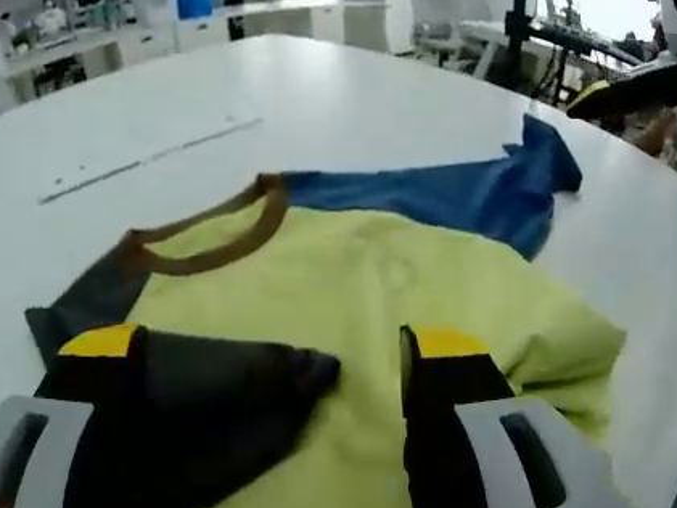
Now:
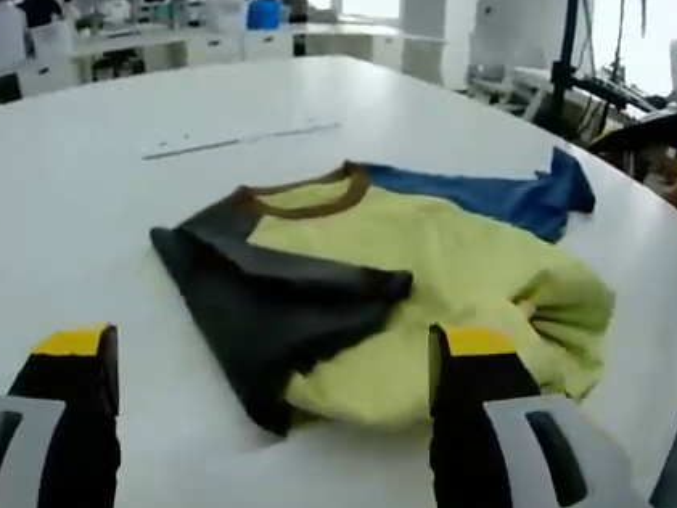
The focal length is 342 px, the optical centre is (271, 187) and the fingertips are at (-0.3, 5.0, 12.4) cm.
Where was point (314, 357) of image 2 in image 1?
out of view
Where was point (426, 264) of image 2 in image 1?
[363, 328]
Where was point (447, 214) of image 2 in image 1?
[394, 234]
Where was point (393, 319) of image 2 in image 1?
[312, 430]
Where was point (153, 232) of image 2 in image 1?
[28, 315]
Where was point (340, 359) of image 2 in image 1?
out of view
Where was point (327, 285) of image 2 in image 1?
[210, 396]
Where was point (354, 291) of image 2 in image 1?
[250, 398]
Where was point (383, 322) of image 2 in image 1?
[295, 442]
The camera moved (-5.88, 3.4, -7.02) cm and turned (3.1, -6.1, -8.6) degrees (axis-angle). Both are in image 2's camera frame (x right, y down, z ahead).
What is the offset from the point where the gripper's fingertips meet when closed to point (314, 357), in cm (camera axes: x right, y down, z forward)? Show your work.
In image 1: out of view, so can't triangulate
Depth by eye ≈ 15.1 cm
Right of the camera ≈ 2.1 cm
Down from the camera ≈ 8.3 cm
Offset = (right, down, depth) - fingertips = (2.1, 8.3, 15.1) - (-0.3, 5.0, 12.4) = (2.4, 3.3, 2.7) cm
Between the fingers? no
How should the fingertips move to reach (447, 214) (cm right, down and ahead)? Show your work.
In image 1: (394, 234)
Lens distortion: large, but it mostly cancels out here
With the camera's turn undone = (394, 234) rotated by (-3.1, 6.1, 8.6) degrees = (428, 277)
Disparity in y = 277 - 214 = 63 px
Pixels from centre = 277 - 187 = 90 px
Depth = (focal length · move down - pixels from centre · move ahead) / disparity = (342 · 3.4 - 90 · (-7.02)) / 63 = (1162.8 - (-631.8)) / 63 = 1794.6 / 63 = 28.5 cm
Right of the camera ≈ 16.3 cm
Down from the camera ≈ 2.5 cm
Offset = (right, down, depth) - fingertips = (16.3, 2.5, 28.5) - (-0.3, 5.0, 12.4) = (16.6, -2.5, 16.1) cm
Between the fingers? no
